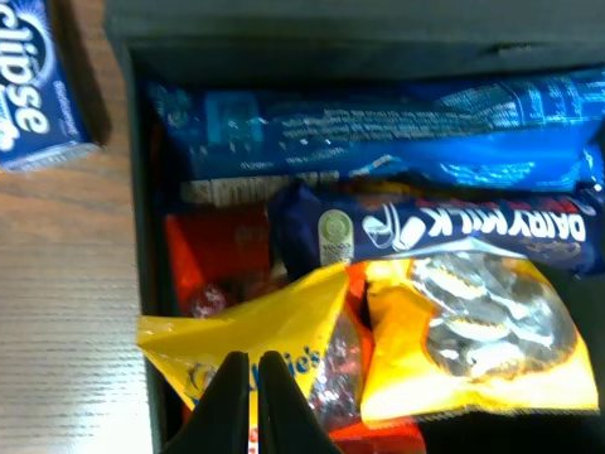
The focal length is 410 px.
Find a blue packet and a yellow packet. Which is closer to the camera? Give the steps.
Blue packet: at (330, 227), depth ≈ 13.3 cm
Yellow packet: at (482, 351), depth ≈ 16.8 cm
Comparison: 13.3 < 16.8
Answer: blue packet
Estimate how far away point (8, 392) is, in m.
0.182
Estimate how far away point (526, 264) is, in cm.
18.4
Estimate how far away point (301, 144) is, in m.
0.132
